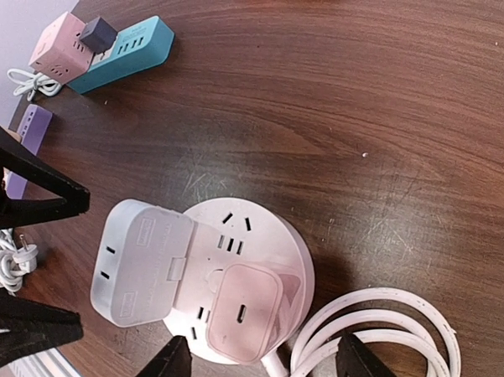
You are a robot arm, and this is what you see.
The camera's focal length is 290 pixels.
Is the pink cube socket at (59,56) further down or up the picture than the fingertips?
up
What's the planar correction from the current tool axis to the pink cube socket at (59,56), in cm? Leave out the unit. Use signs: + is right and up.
(-22.0, 13.8)
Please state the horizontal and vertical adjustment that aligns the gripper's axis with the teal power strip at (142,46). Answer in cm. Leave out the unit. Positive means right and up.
(-11.9, 13.1)
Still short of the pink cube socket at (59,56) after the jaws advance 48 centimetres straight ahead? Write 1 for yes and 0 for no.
0
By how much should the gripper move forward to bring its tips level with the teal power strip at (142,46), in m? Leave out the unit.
0.217
